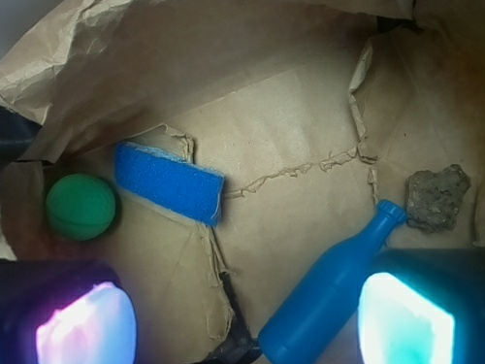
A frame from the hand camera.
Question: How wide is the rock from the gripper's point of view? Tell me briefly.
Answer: About 2.9 cm, judging by the image.

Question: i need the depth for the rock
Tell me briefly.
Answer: 17.1 cm.

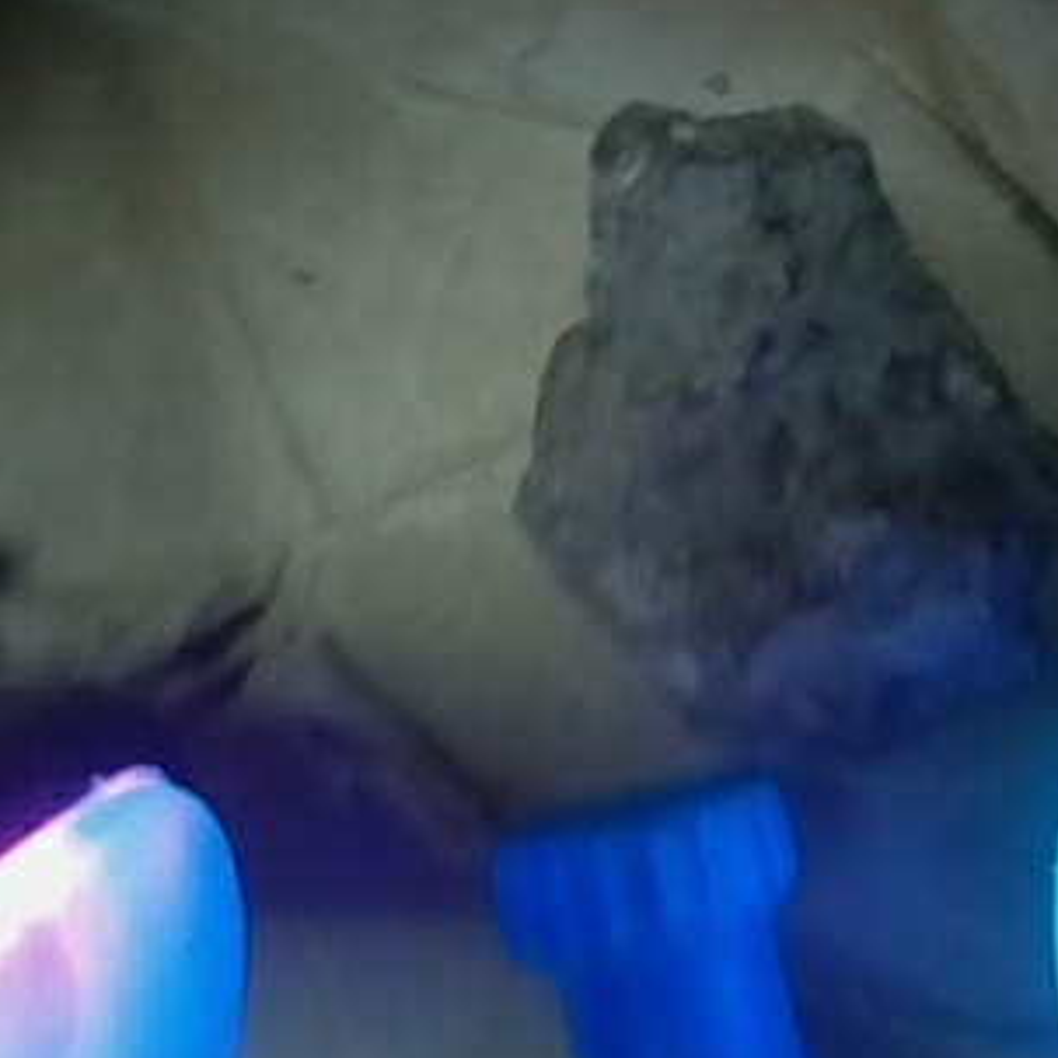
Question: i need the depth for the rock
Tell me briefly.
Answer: 6.5 cm.

